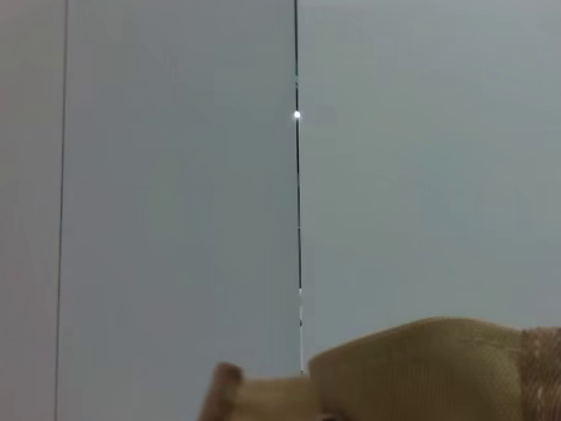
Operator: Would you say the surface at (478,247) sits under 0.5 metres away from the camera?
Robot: nope
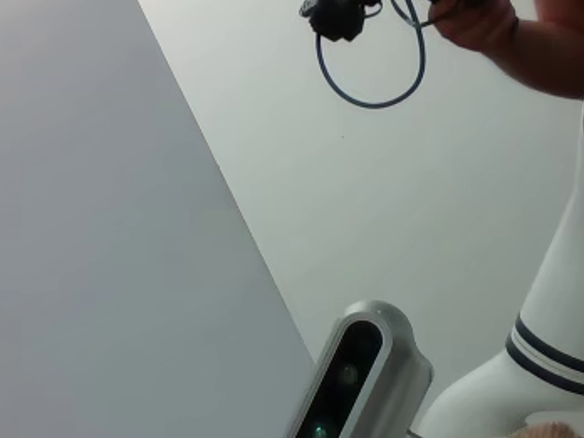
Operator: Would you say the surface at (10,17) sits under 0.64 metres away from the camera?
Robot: nope
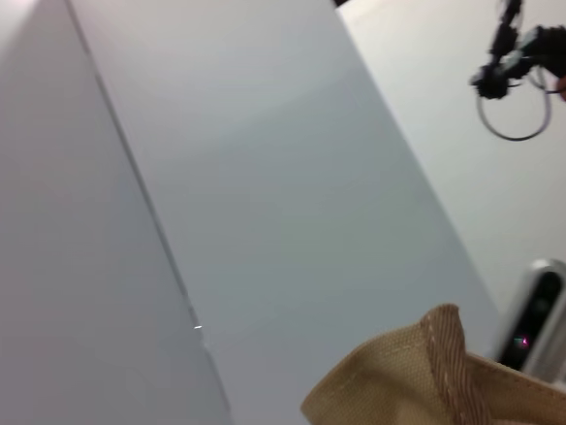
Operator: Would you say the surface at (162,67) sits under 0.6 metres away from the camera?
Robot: nope
